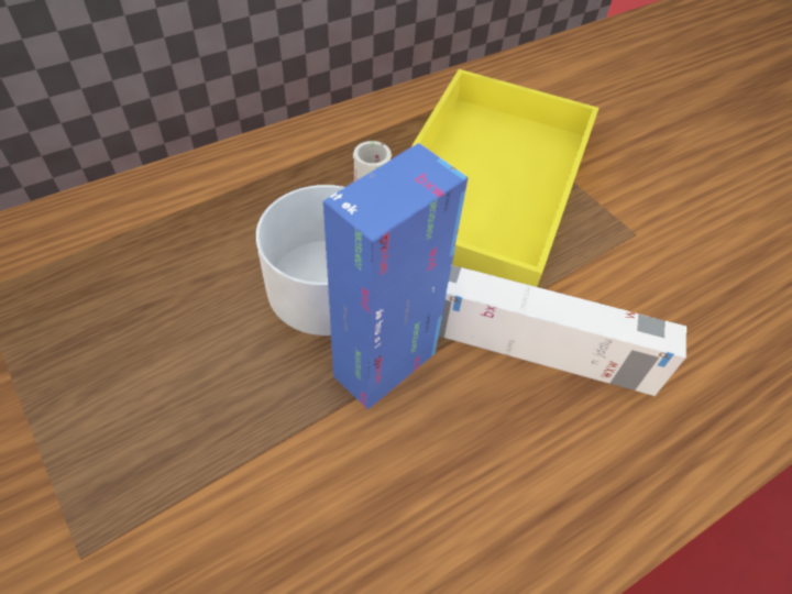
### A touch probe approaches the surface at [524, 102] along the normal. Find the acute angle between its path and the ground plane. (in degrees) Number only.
0

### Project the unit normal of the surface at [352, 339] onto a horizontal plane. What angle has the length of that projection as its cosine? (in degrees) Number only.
0

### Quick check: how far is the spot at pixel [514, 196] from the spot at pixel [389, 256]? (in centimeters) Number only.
34.1

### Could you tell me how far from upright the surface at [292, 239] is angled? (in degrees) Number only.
1

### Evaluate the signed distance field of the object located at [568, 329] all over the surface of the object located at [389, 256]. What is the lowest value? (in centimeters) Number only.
1.0

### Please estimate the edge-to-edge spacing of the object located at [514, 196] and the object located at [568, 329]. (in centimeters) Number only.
3.6

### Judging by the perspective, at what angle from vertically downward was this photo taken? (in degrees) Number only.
37

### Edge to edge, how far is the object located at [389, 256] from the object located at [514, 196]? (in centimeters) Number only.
7.7

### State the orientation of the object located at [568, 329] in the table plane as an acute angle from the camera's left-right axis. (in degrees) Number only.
17

